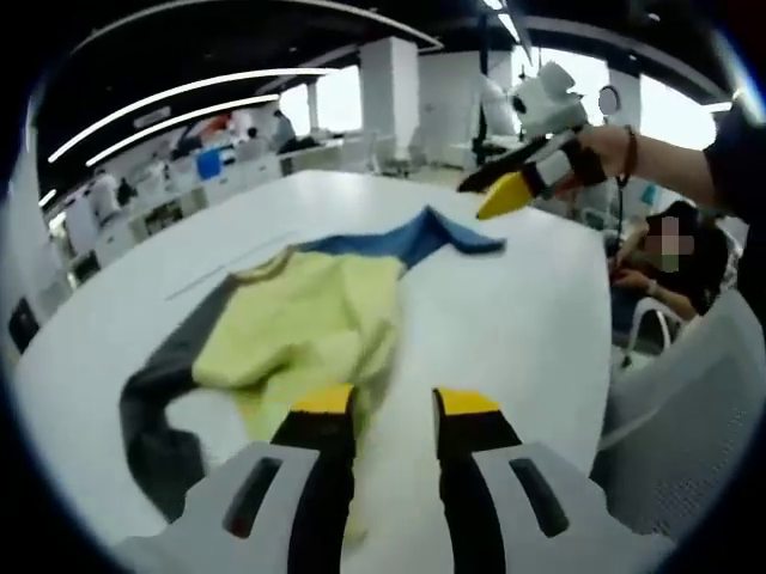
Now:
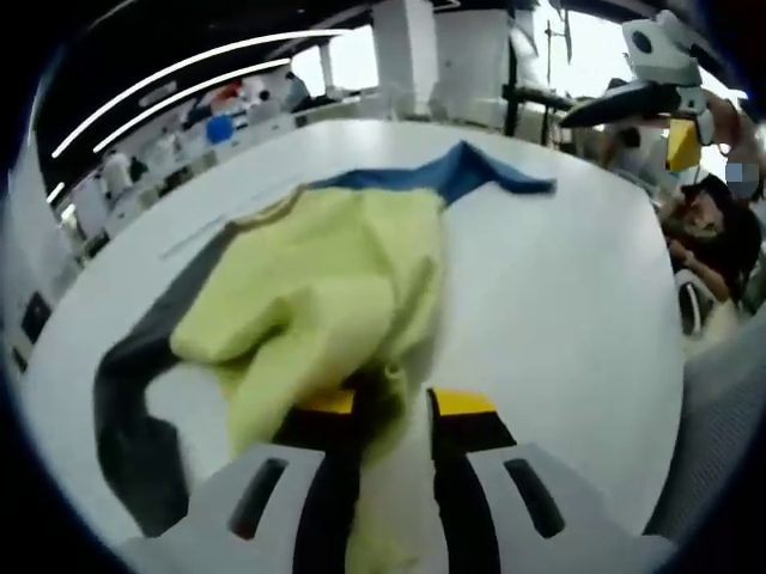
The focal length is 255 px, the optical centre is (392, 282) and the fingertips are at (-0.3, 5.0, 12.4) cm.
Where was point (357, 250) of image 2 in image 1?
[337, 311]
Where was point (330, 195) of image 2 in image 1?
[316, 259]
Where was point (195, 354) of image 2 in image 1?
[215, 382]
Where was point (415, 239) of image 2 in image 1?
[378, 304]
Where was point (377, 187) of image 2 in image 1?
[353, 253]
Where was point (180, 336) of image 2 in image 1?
[200, 368]
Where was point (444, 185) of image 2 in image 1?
[406, 252]
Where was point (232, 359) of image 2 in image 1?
[247, 386]
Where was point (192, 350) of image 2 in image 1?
[212, 379]
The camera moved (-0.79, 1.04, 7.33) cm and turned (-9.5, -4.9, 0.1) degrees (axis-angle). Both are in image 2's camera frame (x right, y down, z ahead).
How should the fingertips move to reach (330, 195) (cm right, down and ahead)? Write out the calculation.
Match in image 1: (316, 259)
Lens distortion: too large to triangulate
Depth by eye: about 28.5 cm
Right of the camera: about -7.3 cm
Down from the camera: about -10.3 cm
Offset = (right, down, depth) - fingertips = (-7.3, -10.3, 28.5) - (-0.3, 5.0, 12.4) = (-7.0, -15.3, 16.1) cm
If I closed now, would that point be between the fingertips? no
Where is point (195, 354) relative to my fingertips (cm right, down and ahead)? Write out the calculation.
Match in image 1: (215, 382)
Lens distortion: large, but it has little effect on this depth
Without the rotation = (215, 382) rotated by (9.5, 4.9, -0.1) degrees = (253, 332)
Parallax in x = 253 - 195 = 58 px
Pixels from centre = 253 - 392 = -139 px
Depth = (focal length * move right - pixels from centre * move ahead) / parallax = (255 * (-0.79) - (-139) * 7.33) / 58 = (-201.45 - (-1018.87)) / 58 = 817.42 / 58 = 14.1 cm
Right of the camera: about -14.5 cm
Down from the camera: about 5.3 cm
Offset = (right, down, depth) - fingertips = (-14.5, 5.3, 14.1) - (-0.3, 5.0, 12.4) = (-14.2, 0.3, 1.7) cm
If I closed now, would that point be between the fingertips? no
